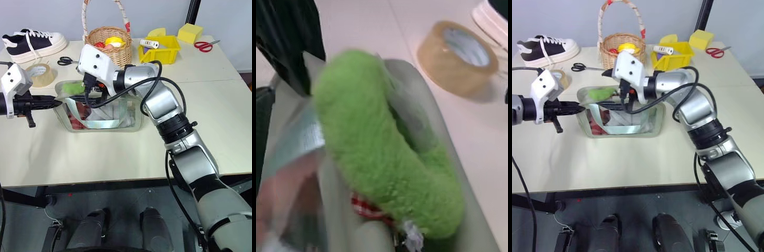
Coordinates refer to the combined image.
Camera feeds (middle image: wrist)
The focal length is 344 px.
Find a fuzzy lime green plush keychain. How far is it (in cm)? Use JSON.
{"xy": [380, 141], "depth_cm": 9.2}
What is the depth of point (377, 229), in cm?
9.8
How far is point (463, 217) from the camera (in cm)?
10.9
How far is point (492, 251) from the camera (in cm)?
10.6
